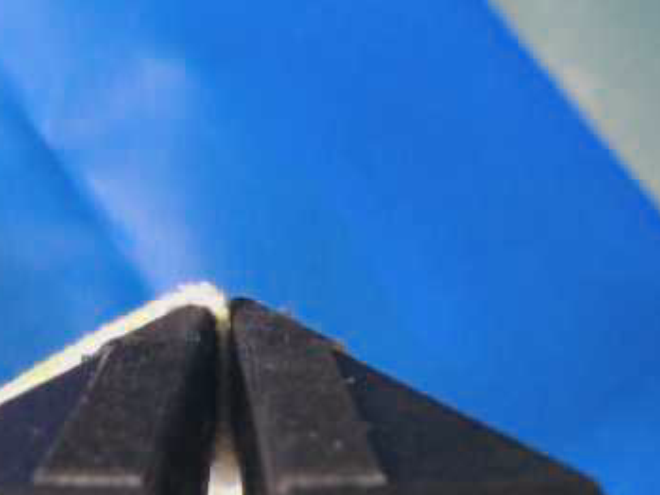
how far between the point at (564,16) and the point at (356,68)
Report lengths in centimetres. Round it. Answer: 6 cm.
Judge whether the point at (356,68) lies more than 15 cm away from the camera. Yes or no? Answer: Yes.
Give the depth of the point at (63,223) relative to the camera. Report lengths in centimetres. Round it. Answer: 32 cm.
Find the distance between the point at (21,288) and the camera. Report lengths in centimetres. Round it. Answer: 31 cm.
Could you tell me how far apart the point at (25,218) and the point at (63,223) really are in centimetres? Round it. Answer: 1 cm.
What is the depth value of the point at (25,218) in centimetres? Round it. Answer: 32 cm.
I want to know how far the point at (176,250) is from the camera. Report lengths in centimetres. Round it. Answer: 32 cm.
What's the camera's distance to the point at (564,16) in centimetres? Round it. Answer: 34 cm.
